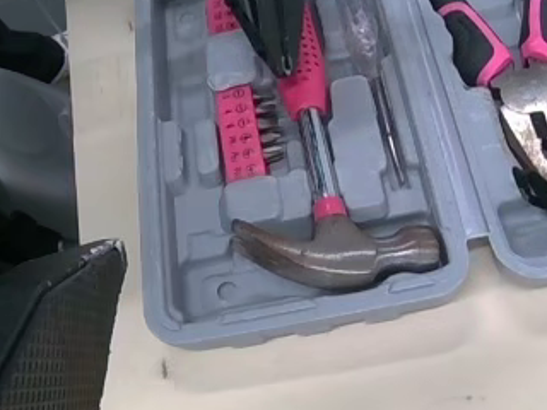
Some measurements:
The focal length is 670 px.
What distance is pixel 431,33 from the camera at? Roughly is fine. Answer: Approximately 28 cm.
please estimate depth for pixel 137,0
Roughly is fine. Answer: Estimated at 32 cm.
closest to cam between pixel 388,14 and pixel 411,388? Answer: Pixel 411,388 is closest.
